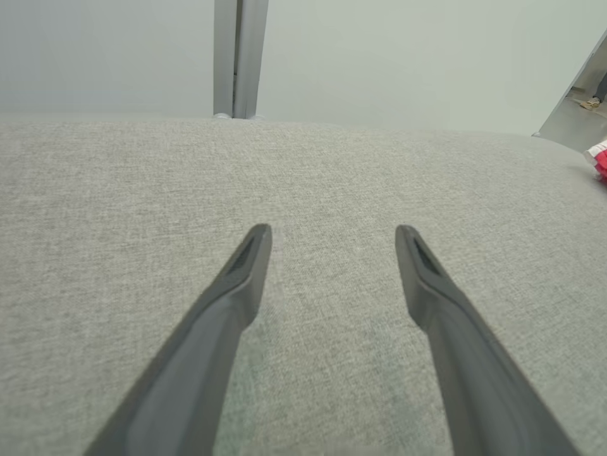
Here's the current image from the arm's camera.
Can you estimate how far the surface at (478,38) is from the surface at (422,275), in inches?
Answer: Around 30.7 inches, point to point.
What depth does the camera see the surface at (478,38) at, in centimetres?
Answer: About 62.7 centimetres.
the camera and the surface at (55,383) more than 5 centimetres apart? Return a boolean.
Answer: true
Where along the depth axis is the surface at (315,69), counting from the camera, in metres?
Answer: Close to 0.555 metres.
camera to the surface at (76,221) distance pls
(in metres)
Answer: Roughly 0.143 metres from the viewpoint.
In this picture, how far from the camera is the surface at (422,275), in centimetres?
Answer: Roughly 7.9 centimetres from the viewpoint.
